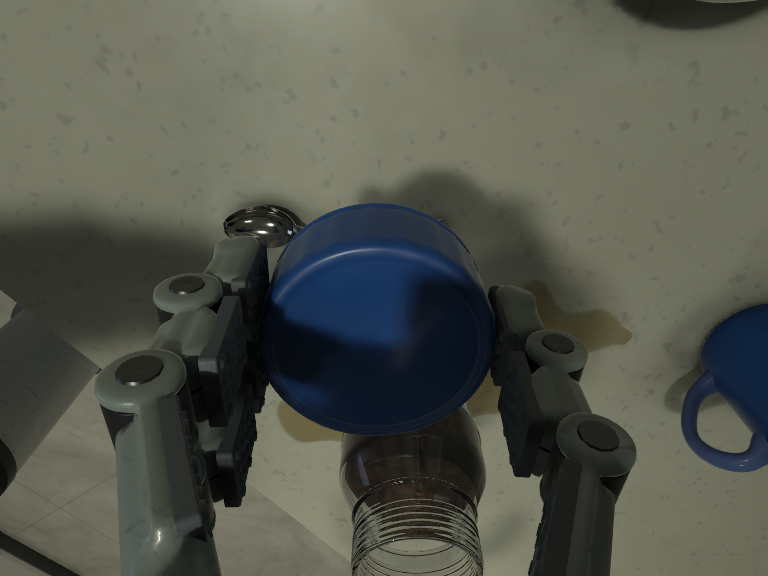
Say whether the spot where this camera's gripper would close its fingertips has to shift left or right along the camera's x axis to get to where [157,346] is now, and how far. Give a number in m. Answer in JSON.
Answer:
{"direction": "left", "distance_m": 0.044}

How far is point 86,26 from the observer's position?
0.256 metres

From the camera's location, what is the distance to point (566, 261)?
32.2 cm

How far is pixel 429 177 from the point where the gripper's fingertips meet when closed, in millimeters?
170

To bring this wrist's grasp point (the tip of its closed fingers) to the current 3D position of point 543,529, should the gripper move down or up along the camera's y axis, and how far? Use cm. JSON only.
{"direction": "down", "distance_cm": 3.1}

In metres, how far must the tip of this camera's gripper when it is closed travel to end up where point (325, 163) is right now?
0.171

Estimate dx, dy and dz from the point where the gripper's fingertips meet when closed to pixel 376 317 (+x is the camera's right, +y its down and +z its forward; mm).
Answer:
(0, -2, -21)

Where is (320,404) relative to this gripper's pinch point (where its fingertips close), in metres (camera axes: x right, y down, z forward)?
(-0.016, 0.024, -0.007)

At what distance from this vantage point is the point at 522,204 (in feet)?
0.993

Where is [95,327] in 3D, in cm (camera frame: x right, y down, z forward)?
(-20.8, 2.8, 35.2)

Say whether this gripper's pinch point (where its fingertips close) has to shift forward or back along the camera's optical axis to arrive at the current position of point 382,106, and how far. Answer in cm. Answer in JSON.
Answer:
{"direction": "forward", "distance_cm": 12.9}

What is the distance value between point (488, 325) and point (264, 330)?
2.27 inches

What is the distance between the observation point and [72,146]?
287mm

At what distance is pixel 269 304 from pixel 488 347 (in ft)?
0.191

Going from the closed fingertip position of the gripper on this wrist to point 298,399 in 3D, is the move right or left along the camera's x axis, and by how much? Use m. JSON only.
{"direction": "left", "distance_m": 0.022}

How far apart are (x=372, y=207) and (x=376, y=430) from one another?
65 millimetres

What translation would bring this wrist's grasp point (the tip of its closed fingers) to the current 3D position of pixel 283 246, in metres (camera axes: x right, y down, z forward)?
(-0.064, -0.036, 0.173)

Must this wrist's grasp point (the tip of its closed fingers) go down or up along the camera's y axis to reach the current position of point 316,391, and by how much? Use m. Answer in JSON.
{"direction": "down", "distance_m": 0.020}

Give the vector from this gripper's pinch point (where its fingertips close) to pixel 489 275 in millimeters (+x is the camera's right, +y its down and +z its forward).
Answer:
(73, -18, 183)

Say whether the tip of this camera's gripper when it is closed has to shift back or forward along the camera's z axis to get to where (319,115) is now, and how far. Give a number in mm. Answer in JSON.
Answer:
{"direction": "forward", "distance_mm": 132}
